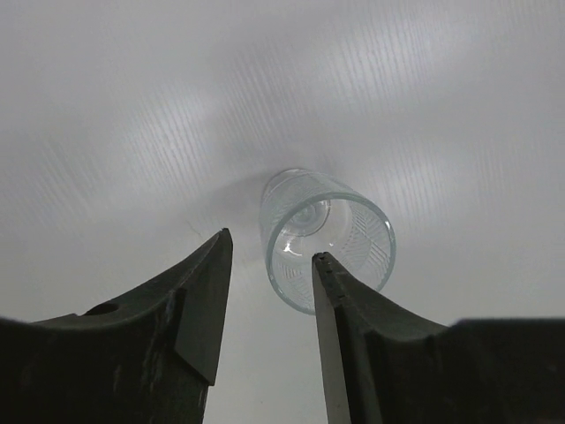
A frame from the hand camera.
distance camera to the spot at pixel (86, 41):
23.2 cm
distance camera to the spot at pixel (380, 56):
25.9 cm
distance camera to the spot at pixel (455, 15):
25.8 cm
distance camera to the spot at pixel (122, 222):
27.0 cm
distance camera to the spot at pixel (346, 246):
29.4 cm
distance camera to the spot at pixel (79, 175):
25.6 cm
camera range to the spot at pixel (388, 149):
28.1 cm
